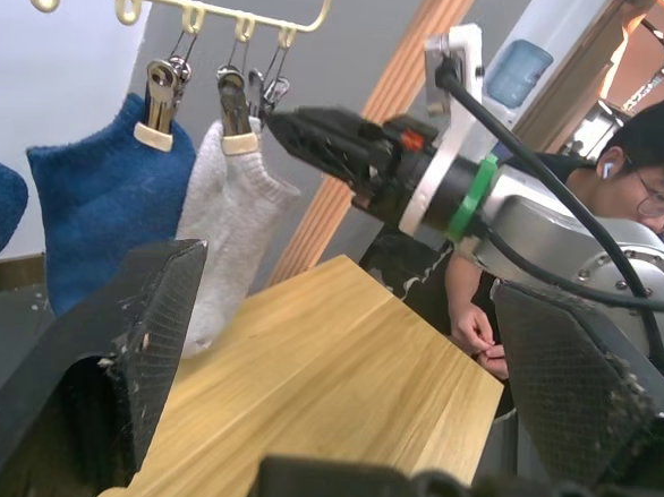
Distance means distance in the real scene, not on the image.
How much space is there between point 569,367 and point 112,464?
76 mm

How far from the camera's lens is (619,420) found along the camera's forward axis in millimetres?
67

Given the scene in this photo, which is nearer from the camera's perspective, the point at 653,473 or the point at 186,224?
the point at 653,473

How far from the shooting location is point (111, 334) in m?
0.062

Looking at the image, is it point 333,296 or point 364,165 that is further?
point 333,296

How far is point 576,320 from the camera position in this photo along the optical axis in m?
0.079

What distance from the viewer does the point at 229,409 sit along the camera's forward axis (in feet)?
1.304

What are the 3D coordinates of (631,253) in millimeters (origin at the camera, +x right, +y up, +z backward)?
(158, -3, -241)

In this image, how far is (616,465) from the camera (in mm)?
67

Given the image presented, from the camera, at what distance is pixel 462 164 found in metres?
0.270

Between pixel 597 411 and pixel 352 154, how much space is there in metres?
0.216

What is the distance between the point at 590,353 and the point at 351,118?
23.2cm

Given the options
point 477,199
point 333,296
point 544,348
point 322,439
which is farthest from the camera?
point 333,296

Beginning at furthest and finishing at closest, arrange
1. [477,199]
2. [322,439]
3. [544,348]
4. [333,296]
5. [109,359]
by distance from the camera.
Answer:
[333,296] → [322,439] → [477,199] → [544,348] → [109,359]

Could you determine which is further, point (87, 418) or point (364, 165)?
point (364, 165)

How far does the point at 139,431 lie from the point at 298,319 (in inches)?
18.47

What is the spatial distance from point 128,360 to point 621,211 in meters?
0.925

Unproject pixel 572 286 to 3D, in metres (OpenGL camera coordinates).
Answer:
(0.126, -0.021, -0.240)

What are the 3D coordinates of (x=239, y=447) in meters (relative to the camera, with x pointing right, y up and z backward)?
(-0.077, -0.165, -0.369)

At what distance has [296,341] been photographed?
50.3cm

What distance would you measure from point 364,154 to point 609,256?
142 mm

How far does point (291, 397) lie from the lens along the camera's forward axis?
43.4 centimetres

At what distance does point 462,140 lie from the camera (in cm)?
26.4
